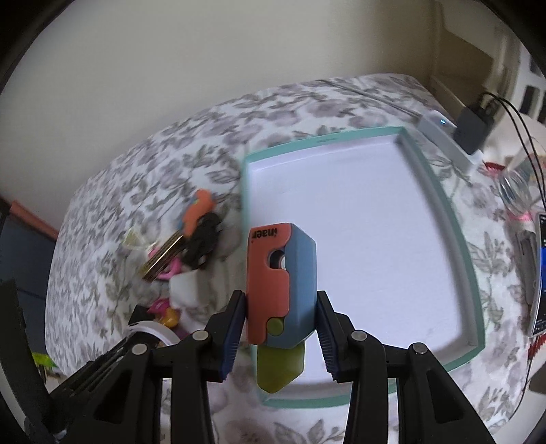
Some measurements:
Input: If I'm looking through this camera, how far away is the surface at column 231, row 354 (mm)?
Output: 79 millimeters, roughly.
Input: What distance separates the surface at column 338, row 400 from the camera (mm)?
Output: Approximately 141 millimeters.
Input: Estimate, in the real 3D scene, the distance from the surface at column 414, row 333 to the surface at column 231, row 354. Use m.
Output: Around 0.184 meters, point to point.
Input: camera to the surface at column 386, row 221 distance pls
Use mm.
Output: Around 213 millimeters.
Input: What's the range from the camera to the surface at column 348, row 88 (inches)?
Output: Roughly 12.4 inches from the viewpoint.
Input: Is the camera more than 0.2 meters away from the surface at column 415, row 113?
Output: yep
